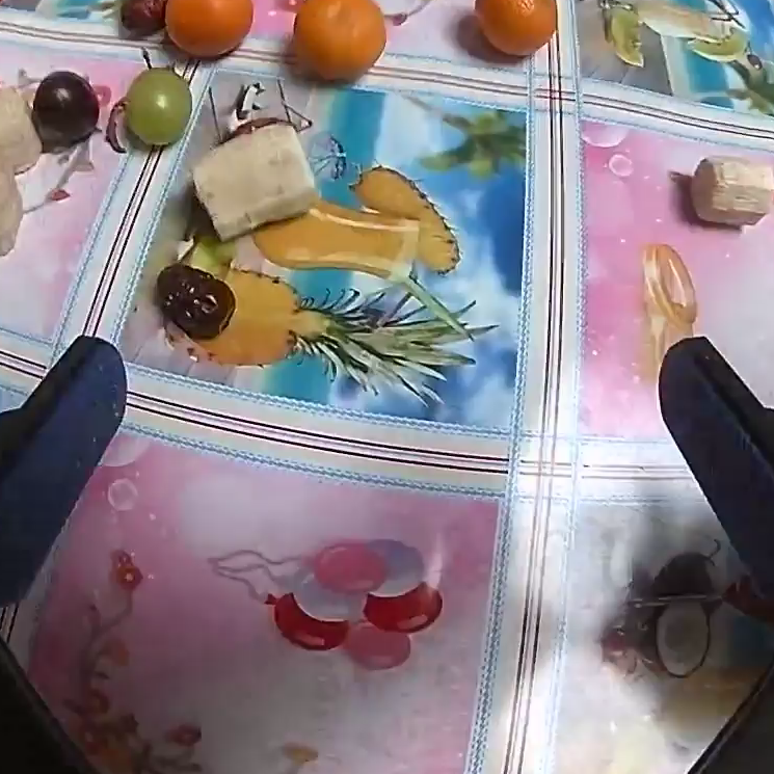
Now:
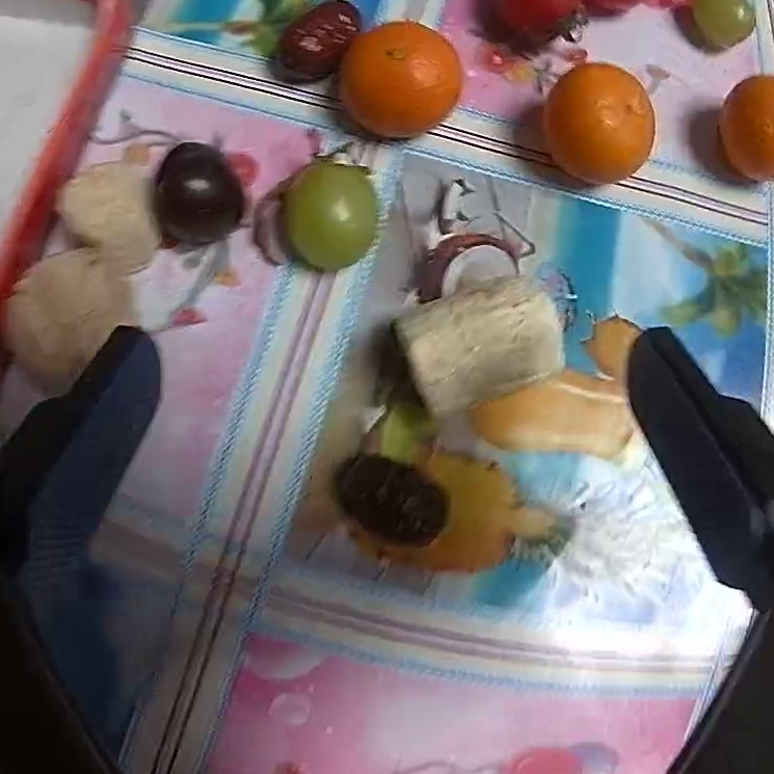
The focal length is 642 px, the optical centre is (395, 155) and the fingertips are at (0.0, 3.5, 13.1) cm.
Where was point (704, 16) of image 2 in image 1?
out of view
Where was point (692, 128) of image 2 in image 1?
[459, 31]
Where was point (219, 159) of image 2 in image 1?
[77, 78]
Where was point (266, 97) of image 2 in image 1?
[121, 47]
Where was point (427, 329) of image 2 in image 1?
[203, 164]
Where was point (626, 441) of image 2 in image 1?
[392, 259]
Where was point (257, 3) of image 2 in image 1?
out of view
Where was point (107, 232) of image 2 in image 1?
out of view
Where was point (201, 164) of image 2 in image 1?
[63, 80]
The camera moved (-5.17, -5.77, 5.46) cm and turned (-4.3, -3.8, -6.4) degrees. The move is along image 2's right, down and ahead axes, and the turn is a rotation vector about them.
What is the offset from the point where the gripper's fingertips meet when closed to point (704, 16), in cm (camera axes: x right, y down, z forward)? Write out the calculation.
In image 1: out of view, so can't triangulate
Depth ≈ 21.2 cm
Right of the camera ≈ 11.4 cm
Down from the camera ≈ -5.1 cm
From the fingertips = (right, down, depth) - fingertips = (11.4, -5.1, 21.2) - (0.0, 3.5, 13.1) = (11.4, -8.6, 8.1) cm
If I closed now, would that point be between the fingertips? no
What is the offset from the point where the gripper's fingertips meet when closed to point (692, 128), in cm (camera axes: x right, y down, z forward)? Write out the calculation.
In image 1: (459, 31)
Lens distortion: too large to triangulate
Depth ≈ 20.1 cm
Right of the camera ≈ 10.1 cm
Down from the camera ≈ -0.9 cm
From the fingertips = (right, down, depth) - fingertips = (10.1, -0.9, 20.1) - (0.0, 3.5, 13.1) = (10.1, -4.4, 7.0) cm
If I closed now, would that point be between the fingertips? no
